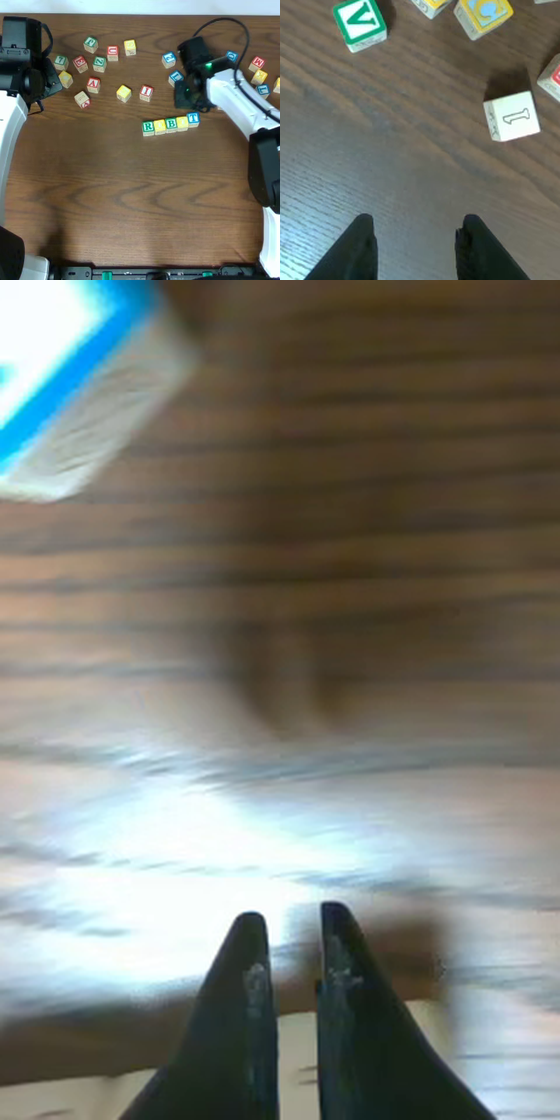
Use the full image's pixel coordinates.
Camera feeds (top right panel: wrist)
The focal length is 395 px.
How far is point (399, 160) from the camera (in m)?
0.30
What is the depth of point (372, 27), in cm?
27.5
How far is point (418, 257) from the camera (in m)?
0.30
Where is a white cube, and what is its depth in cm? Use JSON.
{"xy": [514, 116], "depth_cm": 27.7}
